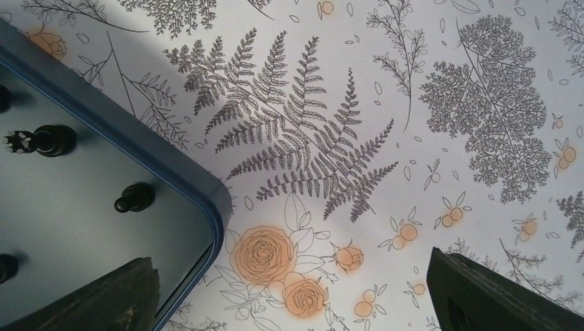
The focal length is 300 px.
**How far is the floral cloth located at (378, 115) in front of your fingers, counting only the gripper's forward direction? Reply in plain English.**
Along where the gripper points, the separation between its tips and the floral cloth located at (378, 115) is 4.6 in.

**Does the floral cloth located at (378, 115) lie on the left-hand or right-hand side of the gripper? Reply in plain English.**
The lateral correction needed for the floral cloth located at (378, 115) is to the right.

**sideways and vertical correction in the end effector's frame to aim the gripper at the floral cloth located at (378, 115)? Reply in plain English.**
The alignment correction needed for the floral cloth located at (378, 115) in the gripper's own frame is 2.0 in to the right and 0.8 in up.

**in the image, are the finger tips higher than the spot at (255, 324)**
Yes.

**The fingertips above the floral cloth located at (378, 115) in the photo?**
No.

